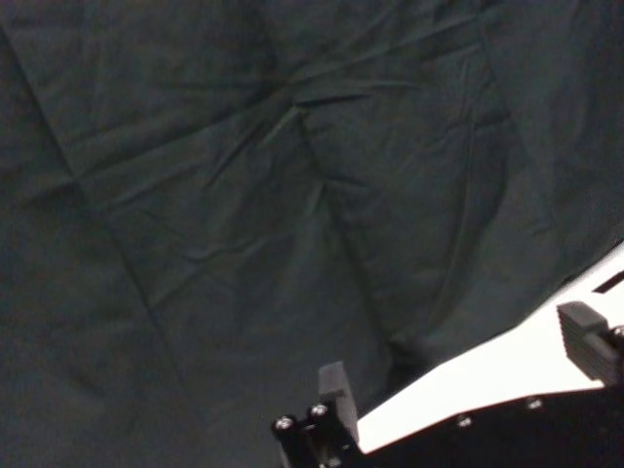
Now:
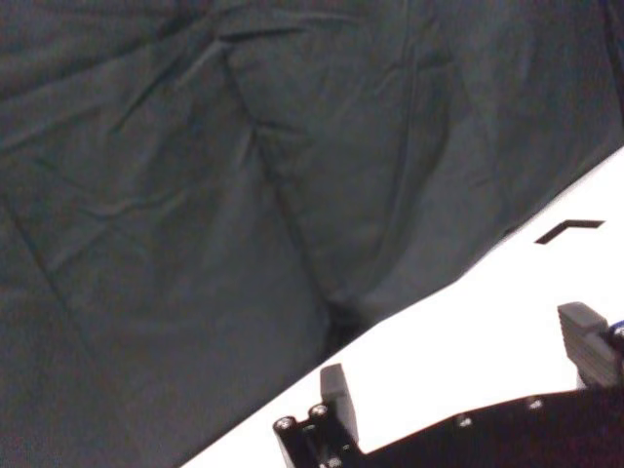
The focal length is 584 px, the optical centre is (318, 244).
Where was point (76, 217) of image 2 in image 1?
[174, 260]
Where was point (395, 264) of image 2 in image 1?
[455, 308]
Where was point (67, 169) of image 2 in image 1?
[168, 219]
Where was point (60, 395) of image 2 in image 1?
[153, 416]
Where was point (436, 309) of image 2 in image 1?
[495, 352]
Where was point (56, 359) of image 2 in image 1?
[151, 383]
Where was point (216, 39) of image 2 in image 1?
[294, 106]
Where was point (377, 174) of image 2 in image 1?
[437, 222]
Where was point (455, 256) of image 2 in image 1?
[514, 301]
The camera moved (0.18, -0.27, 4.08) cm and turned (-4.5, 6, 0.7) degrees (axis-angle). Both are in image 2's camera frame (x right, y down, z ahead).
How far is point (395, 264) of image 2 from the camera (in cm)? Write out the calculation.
Same point in image 1: (455, 308)
Lens distortion: small
Without the rotation = (455, 308) rotated by (4.5, -6, -0.7) degrees = (392, 260)
Parallax in y = 260 − 264 = -4 px, too small to triangulate
Depth by eye ≈ 48.3 cm
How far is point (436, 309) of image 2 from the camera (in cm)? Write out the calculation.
Same point in image 1: (495, 352)
Lens distortion: small
Without the rotation = (495, 352) rotated by (4.5, -6, -0.7) degrees = (429, 301)
Parallax in y = 301 − 309 = -8 px, too small to triangulate
Depth by eye ≈ 47.1 cm
